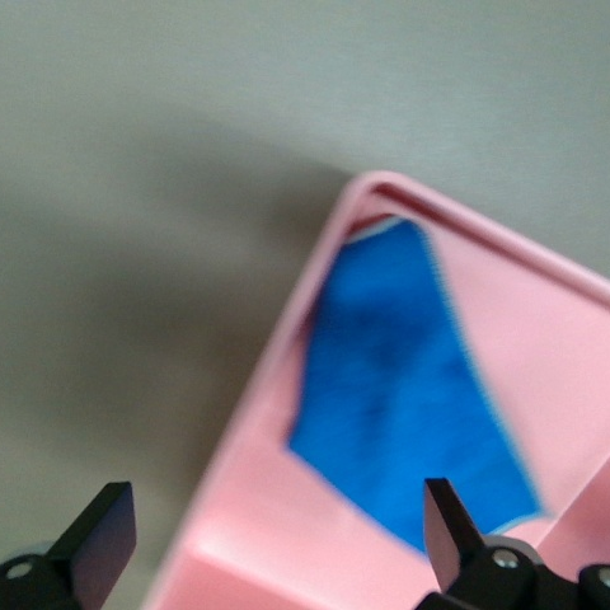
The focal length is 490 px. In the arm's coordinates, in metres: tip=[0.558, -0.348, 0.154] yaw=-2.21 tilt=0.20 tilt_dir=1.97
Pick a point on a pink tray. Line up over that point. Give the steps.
Pink tray: at (599, 380)
Going straight down, the gripper lands at: (317, 337)
Error right in the image ≈ 0.175 m
Error up in the image ≈ -0.029 m
Image right, in the arm's axes = (cos(yaw), sin(yaw)) = (cos(-2.21), sin(-2.21)) = (-0.597, -0.803)
Image up, in the arm's axes = (-sin(yaw), cos(yaw)) = (0.803, -0.597)
Move = error right * image right + error up * image up = 0.175 * (-0.597, -0.803) + (-0.029) * (0.803, -0.597) = (-0.128, -0.123) m
Target = tip + move = (0.558, -0.348) + (-0.128, -0.123) = (0.430, -0.471) m
Distance to move = sqrt((-0.128)^2 + (-0.123)^2) = 0.178 m
Already lined up (within 0.02 m)? 0.178 >= 0.02, so no
